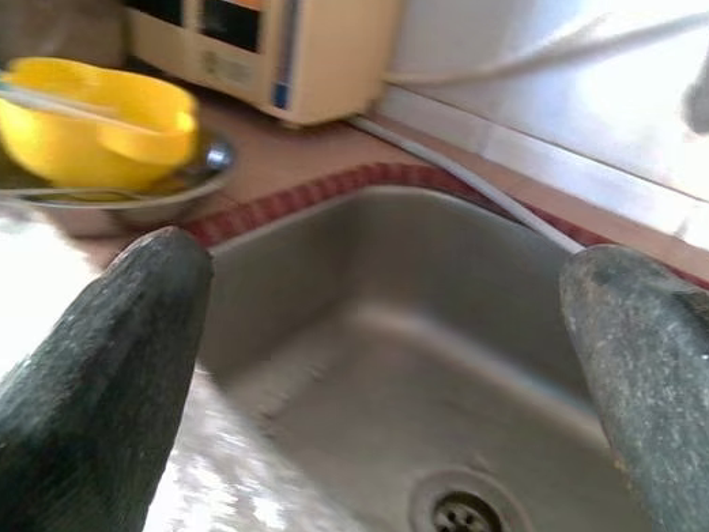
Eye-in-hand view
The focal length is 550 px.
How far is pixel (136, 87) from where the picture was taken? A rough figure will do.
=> 364 mm.
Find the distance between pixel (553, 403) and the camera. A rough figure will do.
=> 465 mm.
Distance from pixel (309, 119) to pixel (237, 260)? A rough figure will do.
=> 157 mm.
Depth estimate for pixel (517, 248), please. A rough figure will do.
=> 441 mm.
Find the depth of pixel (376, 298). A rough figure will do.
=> 507 mm.
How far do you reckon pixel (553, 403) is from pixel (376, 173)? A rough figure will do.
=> 244 mm.
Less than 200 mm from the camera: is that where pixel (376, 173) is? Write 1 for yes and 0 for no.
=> 0
